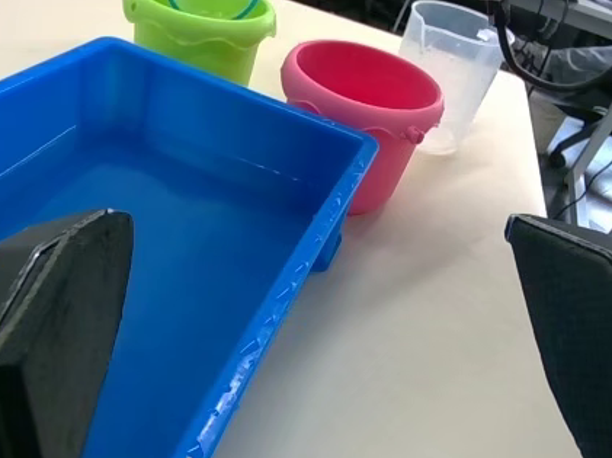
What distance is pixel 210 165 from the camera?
34.9 cm

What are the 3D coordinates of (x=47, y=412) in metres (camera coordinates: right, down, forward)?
(-0.028, 0.020, 0.062)

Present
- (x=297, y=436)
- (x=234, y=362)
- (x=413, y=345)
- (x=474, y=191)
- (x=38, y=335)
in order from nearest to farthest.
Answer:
(x=38, y=335)
(x=234, y=362)
(x=297, y=436)
(x=413, y=345)
(x=474, y=191)

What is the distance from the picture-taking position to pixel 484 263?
1.203 ft

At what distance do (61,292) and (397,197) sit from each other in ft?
1.17

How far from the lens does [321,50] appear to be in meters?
0.37

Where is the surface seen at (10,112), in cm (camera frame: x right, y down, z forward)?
(-14.4, -5.7, 27.4)

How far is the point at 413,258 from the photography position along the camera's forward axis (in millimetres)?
355

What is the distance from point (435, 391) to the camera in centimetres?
27.2

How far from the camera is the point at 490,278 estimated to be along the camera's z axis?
1.170 feet

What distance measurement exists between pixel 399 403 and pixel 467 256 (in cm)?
14.0

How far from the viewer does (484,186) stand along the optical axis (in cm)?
45.1

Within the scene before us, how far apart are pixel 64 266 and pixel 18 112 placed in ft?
0.81

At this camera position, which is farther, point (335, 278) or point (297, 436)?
point (335, 278)

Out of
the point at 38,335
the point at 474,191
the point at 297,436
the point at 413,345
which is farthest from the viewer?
the point at 474,191

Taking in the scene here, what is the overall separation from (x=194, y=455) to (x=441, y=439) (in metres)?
0.14

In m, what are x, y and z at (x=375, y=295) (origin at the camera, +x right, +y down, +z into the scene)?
(0.039, 0.037, 0.317)

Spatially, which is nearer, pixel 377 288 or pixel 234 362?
pixel 234 362

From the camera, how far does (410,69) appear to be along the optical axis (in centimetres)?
36.2

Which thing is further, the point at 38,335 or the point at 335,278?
the point at 335,278

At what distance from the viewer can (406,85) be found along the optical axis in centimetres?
37.3

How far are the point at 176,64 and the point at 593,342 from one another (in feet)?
0.99
